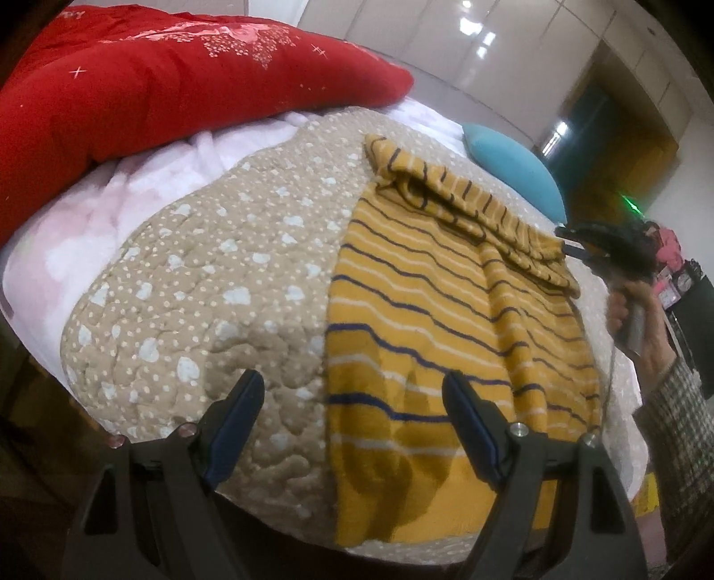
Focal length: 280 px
Operator: If I'm looking through this camera, how far away is pixel x=288, y=336? In mm, please.
Robot: Seen from the camera, pixel x=288, y=336 lies at a depth of 153 mm.
Operator: If I'm looking through this camera, how far away is pixel x=540, y=178? In mm, please.
Robot: Seen from the camera, pixel x=540, y=178 lies at a depth of 686 mm.
Operator: If I'm looking through this camera, how far away is pixel x=223, y=79? In mm, please.
Robot: Seen from the camera, pixel x=223, y=79 lies at a depth of 217 mm.
Operator: If I'm looking through this camera, how far away is pixel x=196, y=402? In mm, please.
Robot: Seen from the camera, pixel x=196, y=402 lies at a depth of 114 mm.
Operator: If I'm looking through this camera, how far away is pixel x=508, y=465? In mm, please.
Robot: Seen from the camera, pixel x=508, y=465 lies at a depth of 60 mm.
